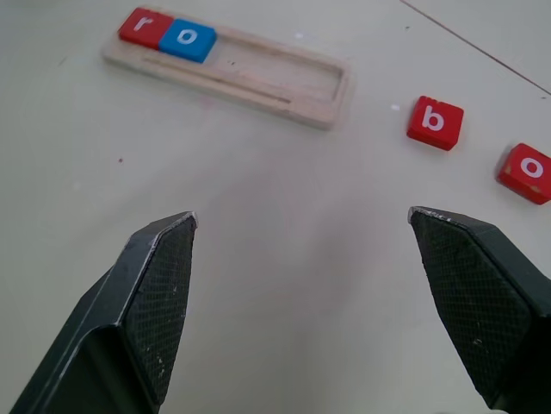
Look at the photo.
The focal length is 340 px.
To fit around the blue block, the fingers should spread 3.4 centimeters.
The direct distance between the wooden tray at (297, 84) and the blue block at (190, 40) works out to 8.2 centimeters.
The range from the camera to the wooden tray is 24.3 centimeters.
